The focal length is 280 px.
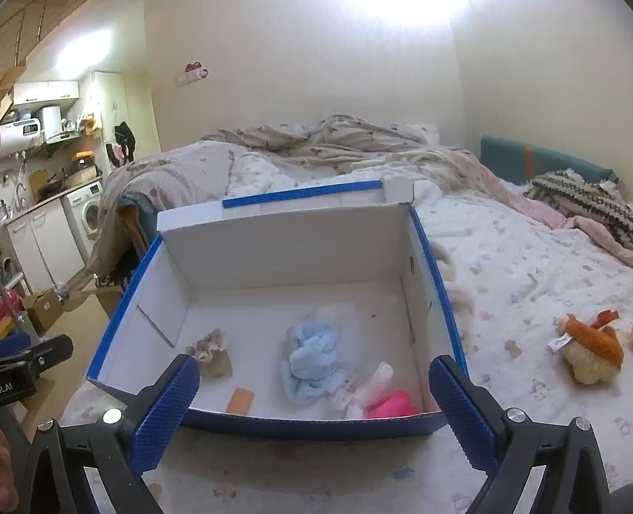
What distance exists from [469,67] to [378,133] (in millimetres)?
868

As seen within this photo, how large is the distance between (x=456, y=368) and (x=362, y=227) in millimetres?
247

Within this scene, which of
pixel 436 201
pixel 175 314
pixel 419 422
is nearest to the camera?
pixel 419 422

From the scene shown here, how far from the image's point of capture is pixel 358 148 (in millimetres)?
1386

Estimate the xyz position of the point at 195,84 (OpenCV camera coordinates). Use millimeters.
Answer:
(-791, -1166, 1444)

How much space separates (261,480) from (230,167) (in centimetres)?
113.7

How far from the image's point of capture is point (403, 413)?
210mm

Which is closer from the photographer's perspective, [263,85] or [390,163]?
[390,163]

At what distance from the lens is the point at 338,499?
166 mm

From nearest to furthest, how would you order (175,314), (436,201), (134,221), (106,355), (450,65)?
(106,355)
(175,314)
(134,221)
(436,201)
(450,65)

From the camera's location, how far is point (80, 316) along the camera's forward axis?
1377mm

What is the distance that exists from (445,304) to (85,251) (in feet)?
9.972

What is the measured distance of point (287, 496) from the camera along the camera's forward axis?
17.3 cm

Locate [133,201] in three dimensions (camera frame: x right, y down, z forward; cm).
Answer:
(-43.3, -14.2, 54.5)

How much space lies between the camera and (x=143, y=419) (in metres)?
0.059

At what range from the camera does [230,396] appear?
0.903 feet

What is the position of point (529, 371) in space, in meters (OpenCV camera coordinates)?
(0.256, 0.130, 0.236)

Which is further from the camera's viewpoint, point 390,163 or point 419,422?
point 390,163

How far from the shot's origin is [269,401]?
0.267 meters

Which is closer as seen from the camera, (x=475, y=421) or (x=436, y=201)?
(x=475, y=421)

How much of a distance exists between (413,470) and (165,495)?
241 millimetres

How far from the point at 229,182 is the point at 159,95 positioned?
1.192 meters

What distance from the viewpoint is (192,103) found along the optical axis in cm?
150.0
